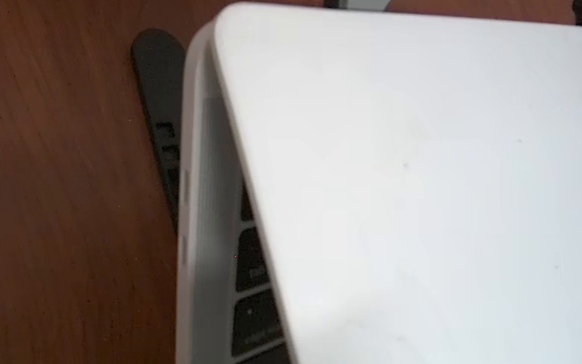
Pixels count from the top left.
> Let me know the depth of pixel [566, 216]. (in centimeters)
Around 17.1 cm
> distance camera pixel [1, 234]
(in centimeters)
Around 17.6 cm
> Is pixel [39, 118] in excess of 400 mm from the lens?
No
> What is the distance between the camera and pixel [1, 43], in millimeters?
Around 196 mm
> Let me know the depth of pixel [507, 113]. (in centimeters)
Around 16.3 cm
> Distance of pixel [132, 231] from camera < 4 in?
No
